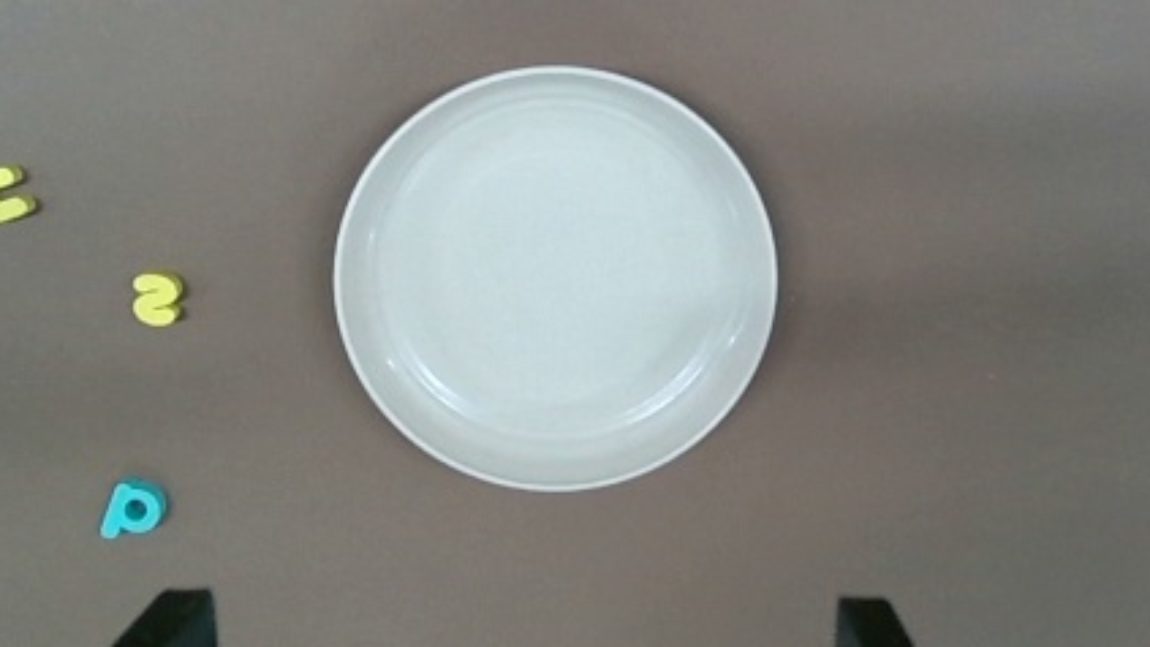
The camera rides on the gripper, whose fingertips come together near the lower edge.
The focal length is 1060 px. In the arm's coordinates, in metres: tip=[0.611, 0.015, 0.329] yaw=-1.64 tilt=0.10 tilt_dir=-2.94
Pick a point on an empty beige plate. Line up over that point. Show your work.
Empty beige plate: at (558, 275)
Spot straight below the gripper: (553, 215)
Gap right in the image ~ 0.001 m
Gap up in the image ~ -0.029 m
Image right, in the arm's axes = (cos(yaw), sin(yaw)) = (cos(-1.64), sin(-1.64)) = (-0.069, -0.998)
Image up, in the arm's axes = (-sin(yaw), cos(yaw)) = (0.998, -0.069)
Move = gap right * image right + gap up * image up = 0.001 * (-0.069, -0.998) + (-0.029) * (0.998, -0.069) = (-0.029, 0.001) m
Target = tip + move = (0.611, 0.015) + (-0.029, 0.001) = (0.582, 0.016) m
Distance to move = sqrt((-0.029)**2 + 0.001**2) = 0.029 m
Lined up before the move (within 0.02 m)? 0.029 >= 0.02, so no
